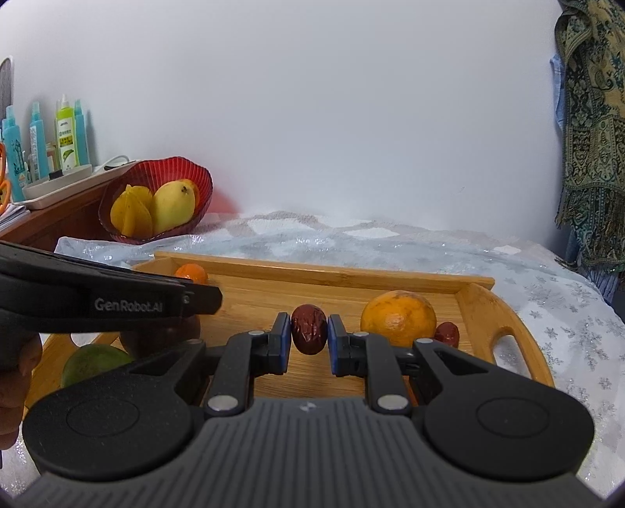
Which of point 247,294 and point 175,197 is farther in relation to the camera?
point 175,197

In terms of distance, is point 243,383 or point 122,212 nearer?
point 243,383

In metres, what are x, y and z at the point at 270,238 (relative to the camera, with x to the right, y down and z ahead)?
(-0.058, -0.015, 0.420)

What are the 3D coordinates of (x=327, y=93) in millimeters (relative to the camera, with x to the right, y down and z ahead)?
(31, -285, 477)

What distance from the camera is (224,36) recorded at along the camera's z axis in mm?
448

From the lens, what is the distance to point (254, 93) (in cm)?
49.7

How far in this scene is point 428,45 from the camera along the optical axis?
398 mm

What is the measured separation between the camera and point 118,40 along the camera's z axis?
460mm

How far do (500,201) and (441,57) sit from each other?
12.02 inches

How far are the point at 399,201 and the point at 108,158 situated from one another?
2.383 ft

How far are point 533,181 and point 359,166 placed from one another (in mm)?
374

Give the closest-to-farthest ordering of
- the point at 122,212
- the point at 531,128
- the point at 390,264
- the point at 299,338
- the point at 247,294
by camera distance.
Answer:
1. the point at 299,338
2. the point at 247,294
3. the point at 390,264
4. the point at 122,212
5. the point at 531,128

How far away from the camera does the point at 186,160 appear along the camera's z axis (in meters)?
0.525

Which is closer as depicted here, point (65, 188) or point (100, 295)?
point (100, 295)

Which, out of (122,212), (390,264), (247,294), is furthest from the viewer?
(122,212)

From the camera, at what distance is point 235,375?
0.223ft

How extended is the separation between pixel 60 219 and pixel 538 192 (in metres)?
0.911

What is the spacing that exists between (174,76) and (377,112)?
434 millimetres

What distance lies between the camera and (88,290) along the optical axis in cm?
6.8

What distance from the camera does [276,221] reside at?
0.518 metres

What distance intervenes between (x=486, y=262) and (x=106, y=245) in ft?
1.752

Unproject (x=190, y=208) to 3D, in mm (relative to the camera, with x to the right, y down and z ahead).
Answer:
(-187, -64, 426)

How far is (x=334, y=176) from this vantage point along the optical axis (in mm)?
544
